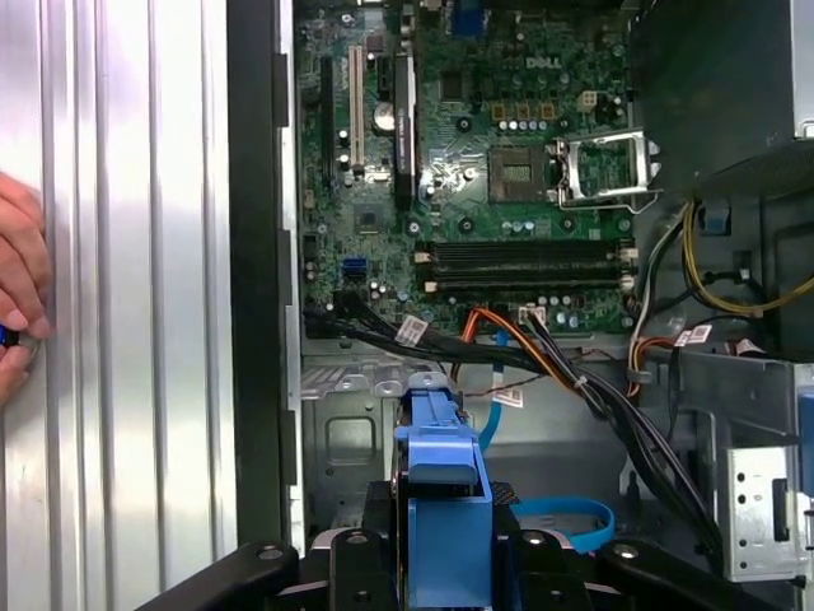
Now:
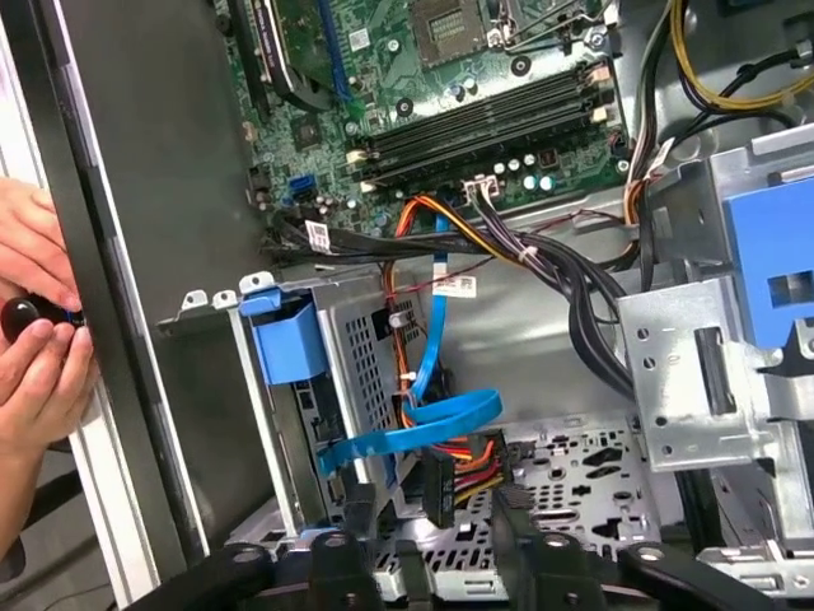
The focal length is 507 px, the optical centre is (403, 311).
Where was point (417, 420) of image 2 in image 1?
hidden
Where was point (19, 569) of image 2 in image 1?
out of view
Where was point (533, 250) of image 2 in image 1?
[585, 380]
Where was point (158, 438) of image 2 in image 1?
[284, 523]
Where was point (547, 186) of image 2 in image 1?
[574, 324]
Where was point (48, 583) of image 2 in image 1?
out of view
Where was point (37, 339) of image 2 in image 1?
out of view
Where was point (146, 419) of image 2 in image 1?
[280, 501]
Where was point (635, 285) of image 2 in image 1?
[654, 422]
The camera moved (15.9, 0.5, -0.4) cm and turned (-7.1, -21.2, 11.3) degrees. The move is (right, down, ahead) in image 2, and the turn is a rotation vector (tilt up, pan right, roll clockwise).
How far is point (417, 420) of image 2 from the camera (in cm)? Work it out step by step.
Match in image 1: hidden, so can't triangulate
Depth by eye ≈ 25.9 cm
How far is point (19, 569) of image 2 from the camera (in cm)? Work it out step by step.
Match in image 1: out of view, so can't triangulate
Depth by eye ≈ 65.3 cm
